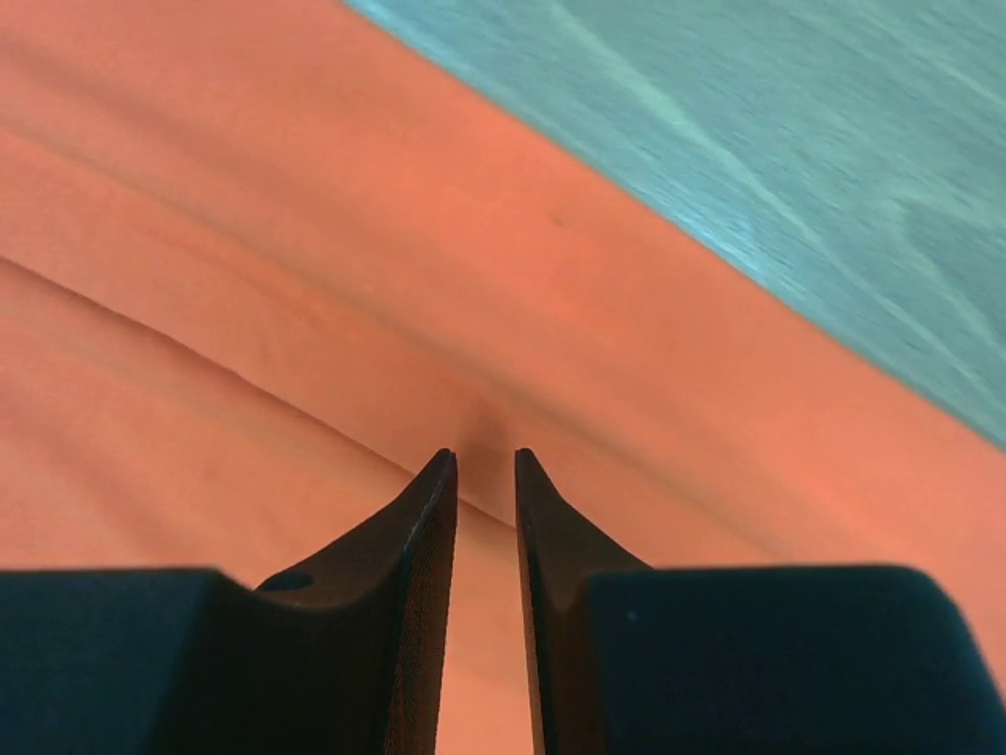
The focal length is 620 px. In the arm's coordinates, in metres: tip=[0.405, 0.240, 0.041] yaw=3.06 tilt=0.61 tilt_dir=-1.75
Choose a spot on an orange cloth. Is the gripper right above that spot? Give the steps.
Orange cloth: pixel (299, 268)
Spot straight below the gripper: (482, 435)
Offset right in the image ≈ -0.043 m
Offset up in the image ≈ 0.046 m
Image right, in the arm's axes = (cos(yaw), sin(yaw)) = (cos(3.06), sin(3.06)) = (-0.997, 0.082)
Image up, in the arm's axes = (-sin(yaw), cos(yaw)) = (-0.082, -0.997)
Move = offset right × image right + offset up × image up = -0.043 × (-0.997, 0.082) + 0.046 × (-0.082, -0.997) = (0.039, -0.049) m
New position = tip + move = (0.405, 0.240) + (0.039, -0.049) = (0.444, 0.191) m
Distance to move = √(0.039² + (-0.049)²) = 0.063 m
Lined up (within 0.02 m)? 0.063 ≥ 0.02, so no
